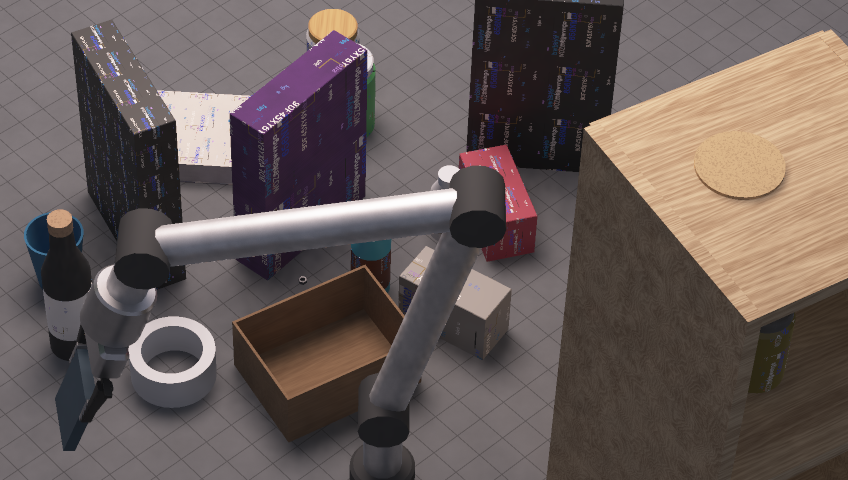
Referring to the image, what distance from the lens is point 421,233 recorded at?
2645mm

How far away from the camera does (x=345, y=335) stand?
10.349 ft

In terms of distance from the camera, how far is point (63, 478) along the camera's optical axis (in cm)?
299.8

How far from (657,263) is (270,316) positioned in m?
0.717

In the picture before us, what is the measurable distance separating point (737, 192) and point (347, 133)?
810 mm

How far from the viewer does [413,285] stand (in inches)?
122.76

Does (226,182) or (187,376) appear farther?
(226,182)

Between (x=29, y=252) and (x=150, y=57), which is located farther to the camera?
(x=150, y=57)

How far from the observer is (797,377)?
2727 mm

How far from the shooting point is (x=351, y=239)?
2.650 metres

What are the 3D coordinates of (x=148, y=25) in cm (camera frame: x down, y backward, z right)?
(-30.2, -352.7, -38.8)

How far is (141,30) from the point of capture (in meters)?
3.520

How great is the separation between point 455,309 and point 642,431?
0.463 meters

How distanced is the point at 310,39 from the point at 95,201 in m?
0.372

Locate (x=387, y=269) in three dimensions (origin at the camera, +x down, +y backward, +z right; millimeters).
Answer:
(37, -3169, -46)

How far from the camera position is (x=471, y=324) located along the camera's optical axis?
3101 mm

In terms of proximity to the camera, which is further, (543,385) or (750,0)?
(750,0)

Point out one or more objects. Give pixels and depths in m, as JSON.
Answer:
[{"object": "bin", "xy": [316, 350], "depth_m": 3.137}, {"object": "tray", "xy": [74, 399], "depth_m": 2.876}]
